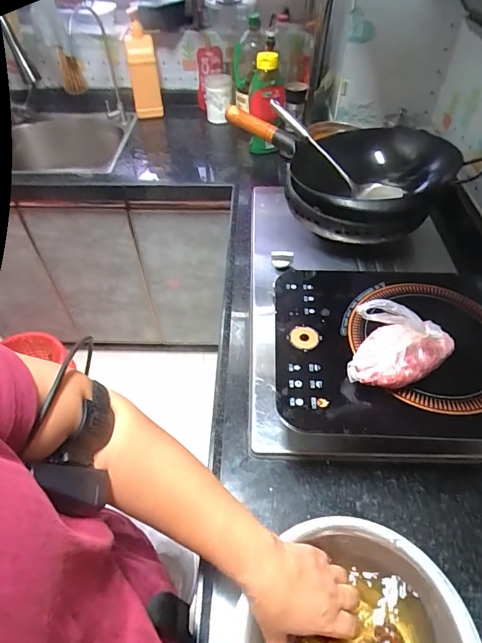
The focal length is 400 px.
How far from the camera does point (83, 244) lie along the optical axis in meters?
1.262

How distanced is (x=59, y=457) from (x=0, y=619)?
148 millimetres

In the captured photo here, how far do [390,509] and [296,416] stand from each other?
18.0 cm

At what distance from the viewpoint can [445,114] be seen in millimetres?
1067

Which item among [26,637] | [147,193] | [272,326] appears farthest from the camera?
[272,326]

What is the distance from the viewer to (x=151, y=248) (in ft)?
4.186

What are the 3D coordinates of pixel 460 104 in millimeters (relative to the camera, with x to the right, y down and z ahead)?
(522, -517, 957)

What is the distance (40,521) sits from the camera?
231mm

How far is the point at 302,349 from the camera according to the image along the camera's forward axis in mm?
563

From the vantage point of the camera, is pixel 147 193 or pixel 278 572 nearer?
pixel 278 572

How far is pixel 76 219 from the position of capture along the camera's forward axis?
3.906 ft

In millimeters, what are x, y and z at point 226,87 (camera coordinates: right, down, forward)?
(-47, -729, 1254)

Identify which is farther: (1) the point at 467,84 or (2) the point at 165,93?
(2) the point at 165,93

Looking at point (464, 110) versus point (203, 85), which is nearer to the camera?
point (464, 110)

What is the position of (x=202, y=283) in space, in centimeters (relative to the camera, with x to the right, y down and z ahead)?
(-12.9, -12.7, 136.0)

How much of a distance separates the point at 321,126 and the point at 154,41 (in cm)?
62.6

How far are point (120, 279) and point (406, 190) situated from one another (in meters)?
0.942

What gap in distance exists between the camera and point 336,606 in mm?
388

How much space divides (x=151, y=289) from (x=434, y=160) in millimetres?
952

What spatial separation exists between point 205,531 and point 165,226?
97.5 centimetres

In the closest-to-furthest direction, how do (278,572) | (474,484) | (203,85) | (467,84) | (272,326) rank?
(278,572)
(474,484)
(467,84)
(203,85)
(272,326)

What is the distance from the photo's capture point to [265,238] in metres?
1.495

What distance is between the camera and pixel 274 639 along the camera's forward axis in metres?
0.385
